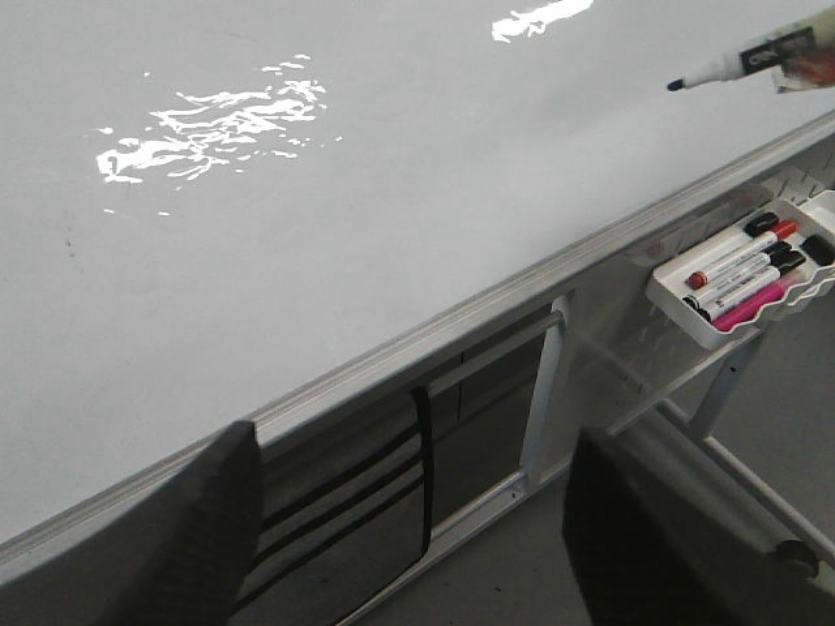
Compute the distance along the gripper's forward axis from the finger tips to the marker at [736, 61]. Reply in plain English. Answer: About 7.6 inches, forward only.
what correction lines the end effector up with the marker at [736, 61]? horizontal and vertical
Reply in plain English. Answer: Approximately 5.5 inches to the right and 2.5 inches up.
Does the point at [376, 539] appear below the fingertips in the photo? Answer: Yes.
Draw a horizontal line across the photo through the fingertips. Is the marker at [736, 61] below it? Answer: No.
